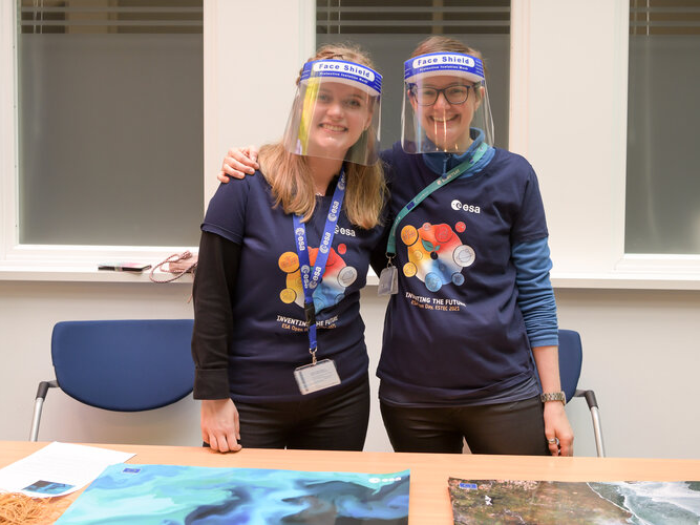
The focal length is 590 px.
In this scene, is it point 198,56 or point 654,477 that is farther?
point 198,56

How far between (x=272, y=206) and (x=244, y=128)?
1321 millimetres

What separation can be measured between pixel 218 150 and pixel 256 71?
375 millimetres

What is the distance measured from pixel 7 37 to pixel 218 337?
223cm

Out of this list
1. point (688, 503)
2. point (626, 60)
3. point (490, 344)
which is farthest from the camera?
point (626, 60)

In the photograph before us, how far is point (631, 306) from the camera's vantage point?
99.5 inches

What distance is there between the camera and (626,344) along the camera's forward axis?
253 centimetres

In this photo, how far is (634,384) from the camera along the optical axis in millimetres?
2544

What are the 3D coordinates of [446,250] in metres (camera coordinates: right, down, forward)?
(0.23, -0.03, 1.43)

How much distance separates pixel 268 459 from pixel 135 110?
215cm

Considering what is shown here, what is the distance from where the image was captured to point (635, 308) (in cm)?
253

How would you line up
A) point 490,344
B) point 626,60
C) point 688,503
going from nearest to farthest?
1. point 688,503
2. point 490,344
3. point 626,60

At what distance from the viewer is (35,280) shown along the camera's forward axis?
2628mm

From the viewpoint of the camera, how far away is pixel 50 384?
2376mm

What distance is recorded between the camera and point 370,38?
2.73m

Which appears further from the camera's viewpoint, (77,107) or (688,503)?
(77,107)

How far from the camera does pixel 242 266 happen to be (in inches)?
53.0

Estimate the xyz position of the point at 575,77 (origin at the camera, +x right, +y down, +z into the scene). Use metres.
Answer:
(0.96, -0.79, 2.49)

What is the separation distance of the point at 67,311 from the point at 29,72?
1.16m

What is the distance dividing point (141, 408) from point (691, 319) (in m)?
2.35

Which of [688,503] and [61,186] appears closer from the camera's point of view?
[688,503]

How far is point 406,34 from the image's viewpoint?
2.71m

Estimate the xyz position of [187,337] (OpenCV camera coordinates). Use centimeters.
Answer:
(-68, 31, 247)
